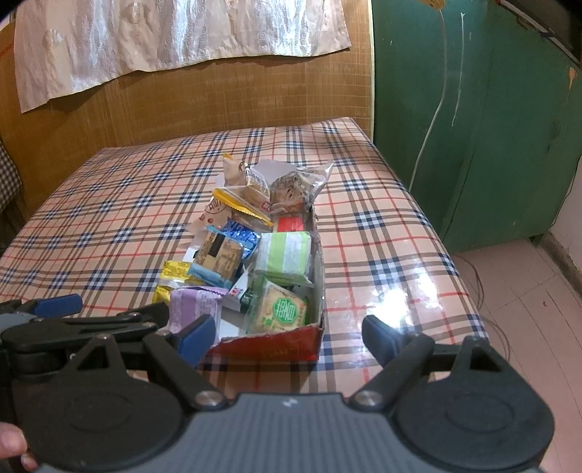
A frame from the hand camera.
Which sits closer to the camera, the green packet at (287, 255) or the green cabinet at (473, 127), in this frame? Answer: The green packet.
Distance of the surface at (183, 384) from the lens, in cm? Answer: 6.1 cm.
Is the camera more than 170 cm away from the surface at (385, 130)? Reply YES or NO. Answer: NO.
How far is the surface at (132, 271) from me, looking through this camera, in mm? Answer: 350 mm.
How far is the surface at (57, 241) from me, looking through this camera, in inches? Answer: 16.3 in.
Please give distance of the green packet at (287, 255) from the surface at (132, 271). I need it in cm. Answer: 23.6 cm.
